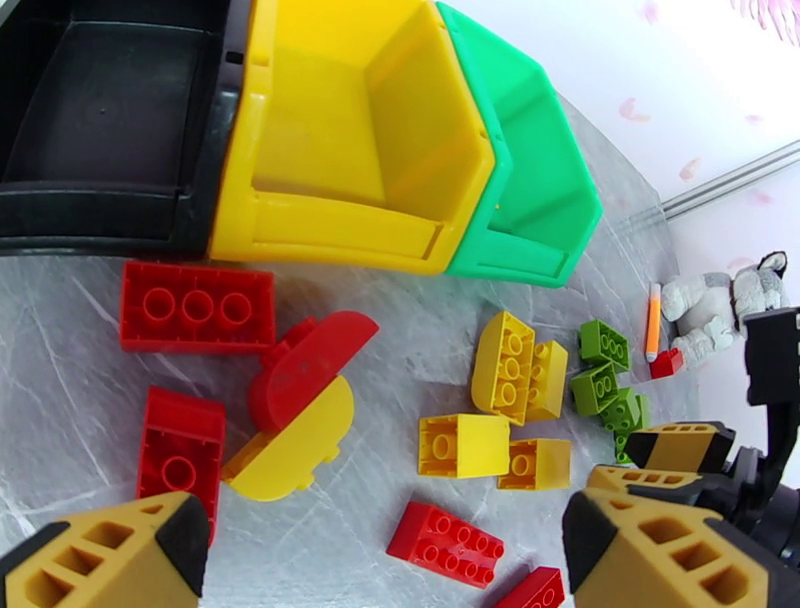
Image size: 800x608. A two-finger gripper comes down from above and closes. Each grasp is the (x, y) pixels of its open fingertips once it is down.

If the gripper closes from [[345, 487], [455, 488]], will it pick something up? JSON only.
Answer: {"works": false, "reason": "finger_hits_object"}

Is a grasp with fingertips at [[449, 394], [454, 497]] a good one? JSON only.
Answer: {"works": true}

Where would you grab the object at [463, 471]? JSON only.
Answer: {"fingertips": [[452, 493], [453, 399]]}

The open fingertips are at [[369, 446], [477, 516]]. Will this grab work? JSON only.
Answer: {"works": false, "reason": "slips"}

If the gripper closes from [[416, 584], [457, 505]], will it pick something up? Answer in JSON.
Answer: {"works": true}

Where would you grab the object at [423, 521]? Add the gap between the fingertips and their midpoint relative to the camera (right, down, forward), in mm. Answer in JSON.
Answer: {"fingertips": [[424, 589], [461, 505]], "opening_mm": 54, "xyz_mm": [30, 127, 202]}

